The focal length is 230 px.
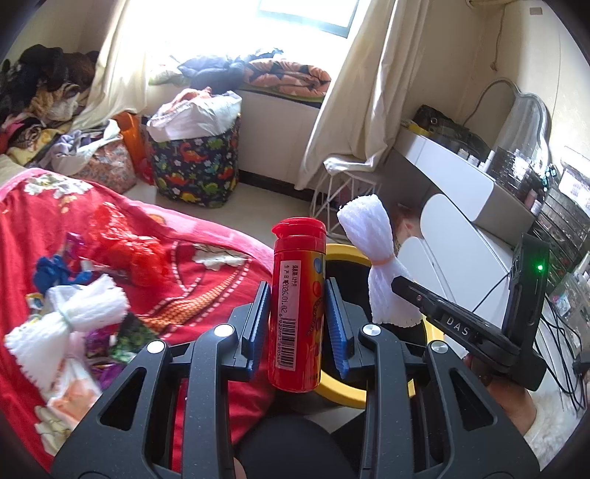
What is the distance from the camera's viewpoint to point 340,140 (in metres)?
1.186

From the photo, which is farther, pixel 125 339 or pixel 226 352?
pixel 125 339

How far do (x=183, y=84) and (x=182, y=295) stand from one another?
1546 millimetres

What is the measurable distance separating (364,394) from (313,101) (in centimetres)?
139.3

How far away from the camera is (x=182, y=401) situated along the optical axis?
14.0 centimetres

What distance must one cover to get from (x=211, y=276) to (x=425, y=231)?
733 millimetres

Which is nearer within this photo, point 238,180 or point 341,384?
point 341,384

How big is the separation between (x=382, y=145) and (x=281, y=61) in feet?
2.674

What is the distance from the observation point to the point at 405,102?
1.091m

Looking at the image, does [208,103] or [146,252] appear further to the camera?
[208,103]

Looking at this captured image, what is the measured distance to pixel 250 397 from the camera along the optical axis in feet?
0.636

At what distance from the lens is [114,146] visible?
95.1 cm

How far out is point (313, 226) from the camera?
11.7cm

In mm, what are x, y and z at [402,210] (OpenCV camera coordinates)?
(624, -137, 1201)

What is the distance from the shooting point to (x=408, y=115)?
1139 millimetres

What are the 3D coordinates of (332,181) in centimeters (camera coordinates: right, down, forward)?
(21.4, -29.8, 123.8)

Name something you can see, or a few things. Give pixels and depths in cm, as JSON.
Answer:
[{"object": "red bottle", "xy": [298, 310], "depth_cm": 10.1}]

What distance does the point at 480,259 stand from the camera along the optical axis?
428 mm
